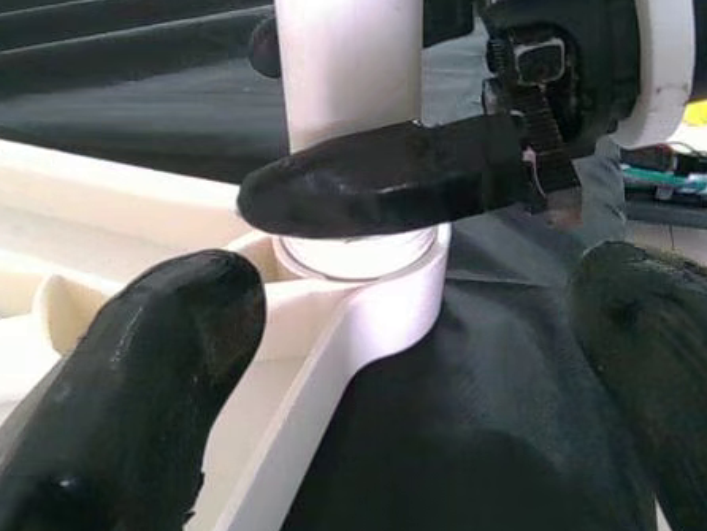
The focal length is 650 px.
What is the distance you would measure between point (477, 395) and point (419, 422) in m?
0.023

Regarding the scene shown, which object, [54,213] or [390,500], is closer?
[390,500]

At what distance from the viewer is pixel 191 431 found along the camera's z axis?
0.074 meters

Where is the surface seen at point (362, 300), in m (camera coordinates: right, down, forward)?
(0.003, 0.011, 0.203)

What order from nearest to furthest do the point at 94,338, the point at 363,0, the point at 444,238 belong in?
the point at 94,338
the point at 363,0
the point at 444,238

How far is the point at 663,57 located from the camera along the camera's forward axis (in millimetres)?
151

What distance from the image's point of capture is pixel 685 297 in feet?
0.234

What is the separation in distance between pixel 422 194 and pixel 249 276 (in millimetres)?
67

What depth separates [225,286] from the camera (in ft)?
0.294

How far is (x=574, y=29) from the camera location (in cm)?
15.3

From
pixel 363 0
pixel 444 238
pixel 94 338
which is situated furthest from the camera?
pixel 444 238

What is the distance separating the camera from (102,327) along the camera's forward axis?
0.073m

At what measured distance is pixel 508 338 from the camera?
24.0 cm

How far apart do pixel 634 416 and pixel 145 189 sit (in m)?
0.223

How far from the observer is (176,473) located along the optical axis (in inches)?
2.72

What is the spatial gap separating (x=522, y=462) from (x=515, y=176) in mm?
94

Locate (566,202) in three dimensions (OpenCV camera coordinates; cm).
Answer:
(5.2, -1.5, 15.4)

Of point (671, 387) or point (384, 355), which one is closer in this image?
point (671, 387)

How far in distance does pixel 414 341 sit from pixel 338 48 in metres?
0.119

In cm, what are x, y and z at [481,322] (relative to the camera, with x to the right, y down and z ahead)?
(5.0, 2.2, 24.7)

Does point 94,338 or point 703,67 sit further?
point 703,67

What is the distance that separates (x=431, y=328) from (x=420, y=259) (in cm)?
4.8

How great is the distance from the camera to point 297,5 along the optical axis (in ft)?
0.499
